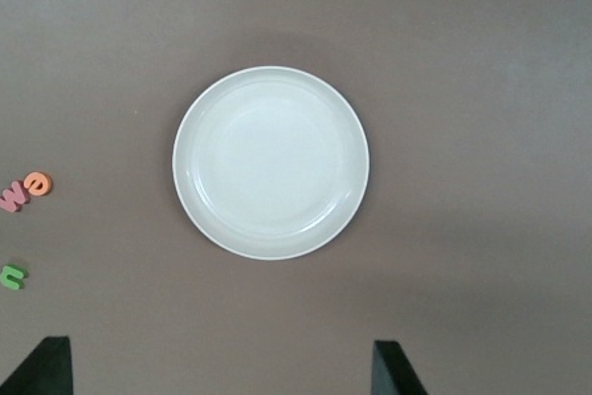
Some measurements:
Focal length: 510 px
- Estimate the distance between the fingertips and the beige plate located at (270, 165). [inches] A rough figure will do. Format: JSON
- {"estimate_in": 15}
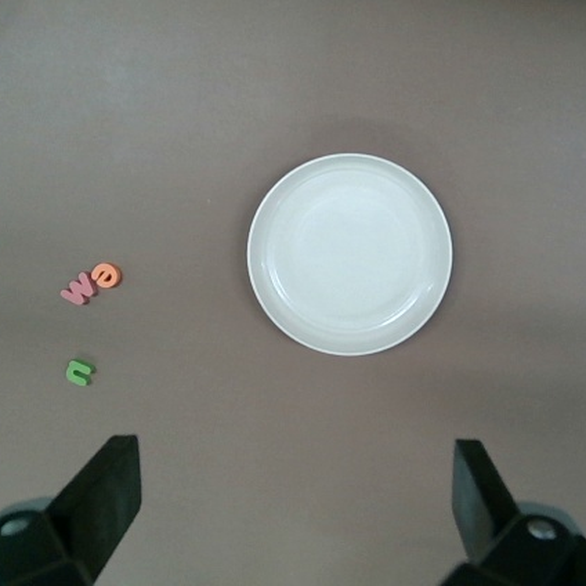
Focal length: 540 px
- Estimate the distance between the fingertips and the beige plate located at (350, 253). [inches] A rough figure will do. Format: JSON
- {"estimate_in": 15}
